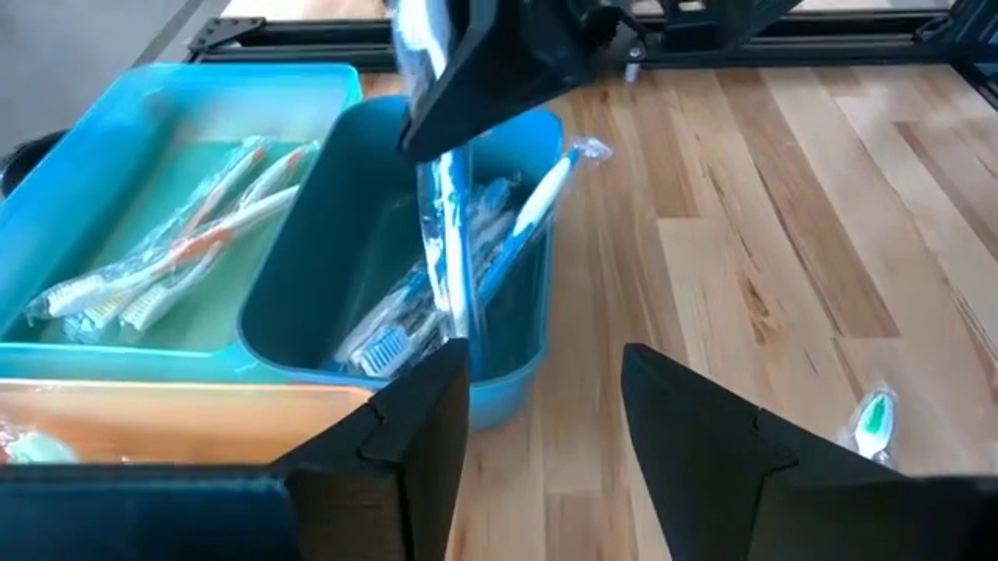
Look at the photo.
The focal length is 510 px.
the small dark blue bin at x=336, y=234 depth along approach from the fingertips (inches)	8.2
the small dark blue bin at x=336, y=234 offset left or right of the gripper (inches)	4.5 to the left
